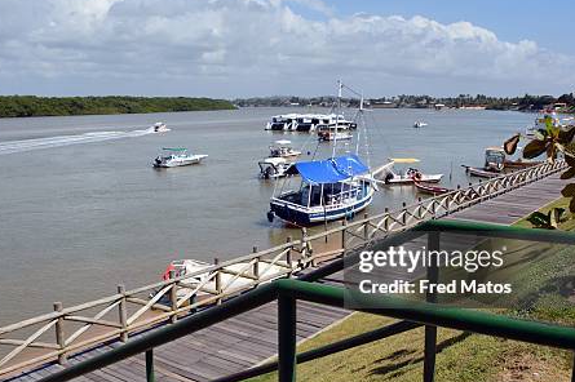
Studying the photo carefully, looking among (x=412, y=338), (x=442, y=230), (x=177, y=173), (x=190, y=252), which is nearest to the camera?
(x=442, y=230)

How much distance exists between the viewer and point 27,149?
71965 mm

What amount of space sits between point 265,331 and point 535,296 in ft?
28.6

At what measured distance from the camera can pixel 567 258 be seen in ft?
10.3

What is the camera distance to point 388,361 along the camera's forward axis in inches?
281

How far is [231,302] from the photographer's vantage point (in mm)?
2014

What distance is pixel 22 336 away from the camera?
1557 centimetres

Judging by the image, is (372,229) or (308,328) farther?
(372,229)

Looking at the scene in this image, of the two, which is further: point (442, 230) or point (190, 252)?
point (190, 252)

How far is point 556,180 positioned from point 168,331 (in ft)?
119

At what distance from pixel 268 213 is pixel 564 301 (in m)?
27.6

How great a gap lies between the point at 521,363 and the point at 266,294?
4341 mm

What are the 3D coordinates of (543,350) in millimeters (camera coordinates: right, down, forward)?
(2484, 1550, 5678)

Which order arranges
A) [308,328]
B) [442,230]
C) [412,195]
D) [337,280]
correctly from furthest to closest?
[412,195], [308,328], [442,230], [337,280]

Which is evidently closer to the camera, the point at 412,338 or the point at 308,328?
the point at 412,338

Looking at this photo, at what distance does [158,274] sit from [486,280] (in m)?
20.4

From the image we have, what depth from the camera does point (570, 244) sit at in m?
2.67

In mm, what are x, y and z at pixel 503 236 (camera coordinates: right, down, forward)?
(1019, 217, 2748)

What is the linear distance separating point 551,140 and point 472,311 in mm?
6332

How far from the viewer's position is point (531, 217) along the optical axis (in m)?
7.27

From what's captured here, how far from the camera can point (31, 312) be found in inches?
725

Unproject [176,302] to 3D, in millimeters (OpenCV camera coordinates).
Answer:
(-2491, 2503, 12847)

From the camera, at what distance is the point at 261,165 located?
163 feet
